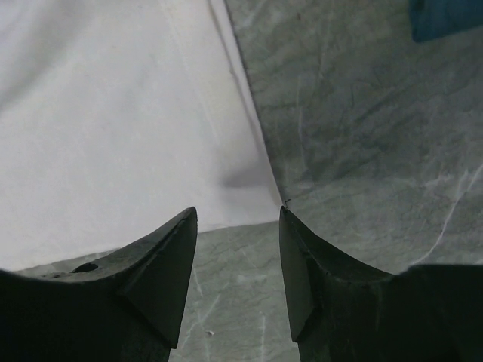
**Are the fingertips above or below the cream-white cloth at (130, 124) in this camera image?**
below

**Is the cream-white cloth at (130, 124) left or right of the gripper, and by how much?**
2.4 inches to the left

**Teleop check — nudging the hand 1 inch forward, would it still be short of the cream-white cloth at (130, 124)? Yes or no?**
yes

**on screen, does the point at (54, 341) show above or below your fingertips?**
below

